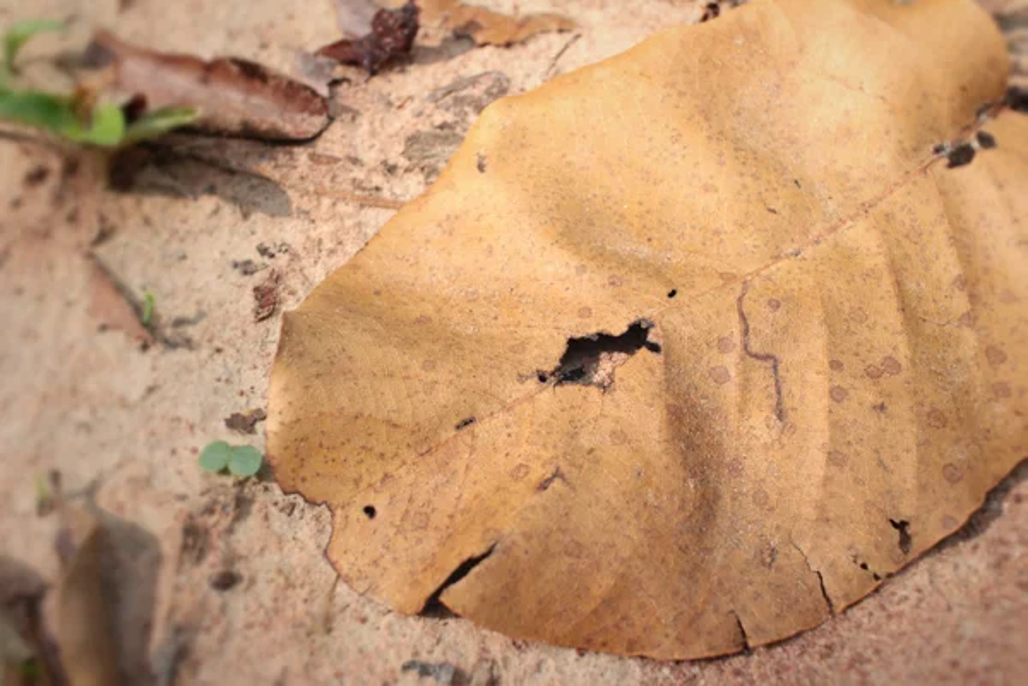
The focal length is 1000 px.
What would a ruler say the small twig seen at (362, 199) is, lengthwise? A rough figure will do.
2 cm
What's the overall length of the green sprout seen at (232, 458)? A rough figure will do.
1 cm
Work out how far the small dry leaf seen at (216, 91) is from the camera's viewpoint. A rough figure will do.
23 cm
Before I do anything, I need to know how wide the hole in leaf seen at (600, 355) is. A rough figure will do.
1 cm
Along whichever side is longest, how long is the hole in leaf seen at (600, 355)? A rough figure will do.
2 cm
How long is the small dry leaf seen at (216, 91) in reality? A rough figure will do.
6 cm
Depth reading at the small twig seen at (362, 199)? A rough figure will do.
22 cm
